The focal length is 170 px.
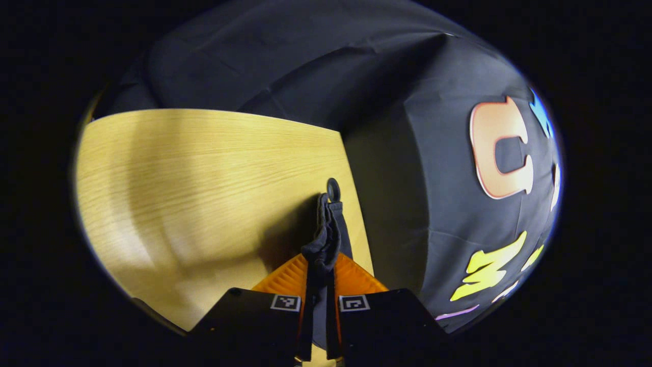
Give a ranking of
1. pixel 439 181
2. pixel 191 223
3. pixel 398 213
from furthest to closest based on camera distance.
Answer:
pixel 398 213
pixel 439 181
pixel 191 223

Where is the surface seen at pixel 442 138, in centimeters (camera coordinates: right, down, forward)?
(26.0, -12.1, 27.8)

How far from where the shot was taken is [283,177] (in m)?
0.200

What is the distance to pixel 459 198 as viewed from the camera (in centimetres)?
28.9

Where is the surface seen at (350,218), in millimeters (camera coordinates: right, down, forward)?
(60, 84, 374)

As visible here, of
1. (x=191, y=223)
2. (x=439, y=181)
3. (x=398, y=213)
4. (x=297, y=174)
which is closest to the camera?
(x=191, y=223)

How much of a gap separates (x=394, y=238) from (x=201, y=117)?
481 millimetres

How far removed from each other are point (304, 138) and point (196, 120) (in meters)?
0.185

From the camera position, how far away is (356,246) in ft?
1.238

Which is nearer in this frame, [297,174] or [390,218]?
[297,174]

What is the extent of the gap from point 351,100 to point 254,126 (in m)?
0.305

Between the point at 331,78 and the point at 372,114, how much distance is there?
0.540 ft

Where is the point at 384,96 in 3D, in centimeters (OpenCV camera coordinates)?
(14.1, -24.3, 31.3)

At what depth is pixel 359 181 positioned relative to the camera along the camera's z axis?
0.424 metres

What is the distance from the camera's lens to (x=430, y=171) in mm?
308

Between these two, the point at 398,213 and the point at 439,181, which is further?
the point at 398,213

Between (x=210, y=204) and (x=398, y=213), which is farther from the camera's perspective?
(x=398, y=213)

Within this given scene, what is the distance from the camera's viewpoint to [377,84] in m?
0.313

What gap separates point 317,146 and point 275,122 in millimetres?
110

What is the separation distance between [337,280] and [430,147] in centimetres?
34.5

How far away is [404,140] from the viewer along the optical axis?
1.049ft

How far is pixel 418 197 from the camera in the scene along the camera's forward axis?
0.335 metres

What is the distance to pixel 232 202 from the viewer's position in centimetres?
12.9
